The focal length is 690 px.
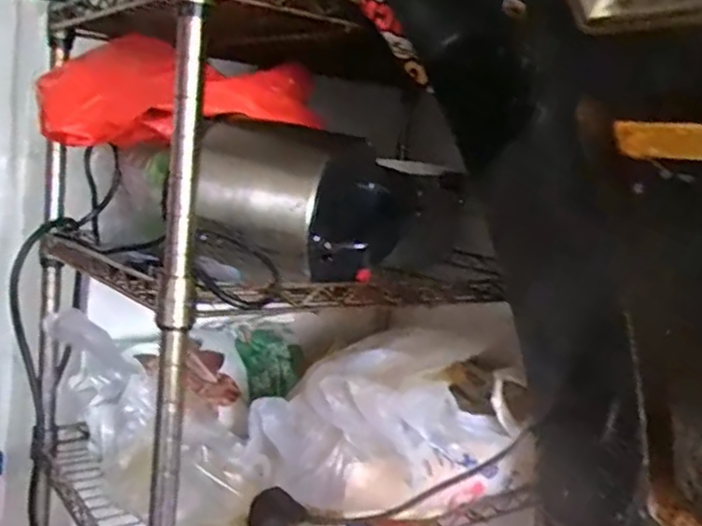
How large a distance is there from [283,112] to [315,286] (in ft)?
0.666

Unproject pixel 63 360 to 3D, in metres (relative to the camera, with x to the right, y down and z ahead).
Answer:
(-0.296, 0.100, 0.707)

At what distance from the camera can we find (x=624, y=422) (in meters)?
0.600

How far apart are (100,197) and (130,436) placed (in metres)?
0.228

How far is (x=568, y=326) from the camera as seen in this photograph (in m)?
0.655

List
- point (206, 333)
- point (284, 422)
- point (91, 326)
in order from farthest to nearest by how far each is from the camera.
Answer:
1. point (206, 333)
2. point (91, 326)
3. point (284, 422)

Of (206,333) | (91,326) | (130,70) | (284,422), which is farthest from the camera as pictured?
(206,333)

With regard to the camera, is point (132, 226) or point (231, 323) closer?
point (132, 226)

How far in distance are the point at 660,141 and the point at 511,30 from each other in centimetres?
23.8

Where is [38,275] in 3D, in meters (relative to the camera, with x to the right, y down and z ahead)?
(-0.304, 0.012, 0.671)

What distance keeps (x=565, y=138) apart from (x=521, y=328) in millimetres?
187

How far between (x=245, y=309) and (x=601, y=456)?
358mm

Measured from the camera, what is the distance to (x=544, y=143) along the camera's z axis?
0.626 m

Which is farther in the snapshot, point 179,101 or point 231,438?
point 231,438

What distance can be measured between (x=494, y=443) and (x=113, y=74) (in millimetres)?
482

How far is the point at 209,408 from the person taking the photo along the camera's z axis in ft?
2.445

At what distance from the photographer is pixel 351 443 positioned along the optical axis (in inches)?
23.57

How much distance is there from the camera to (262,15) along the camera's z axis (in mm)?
527

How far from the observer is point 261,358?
0.794 metres

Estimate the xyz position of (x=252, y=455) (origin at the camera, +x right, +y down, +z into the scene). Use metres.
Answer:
(-0.097, 0.190, 0.678)

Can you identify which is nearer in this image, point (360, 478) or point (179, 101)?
point (179, 101)

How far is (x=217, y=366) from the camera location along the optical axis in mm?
771

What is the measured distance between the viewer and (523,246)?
0.663 meters
